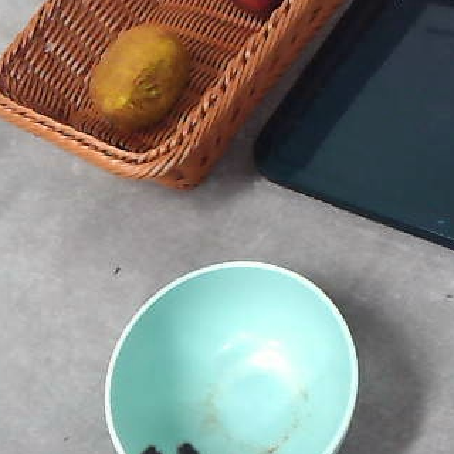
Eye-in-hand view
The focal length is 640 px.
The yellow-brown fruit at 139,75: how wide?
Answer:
approx. 0.056 meters
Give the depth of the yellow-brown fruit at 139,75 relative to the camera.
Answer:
approx. 0.412 meters
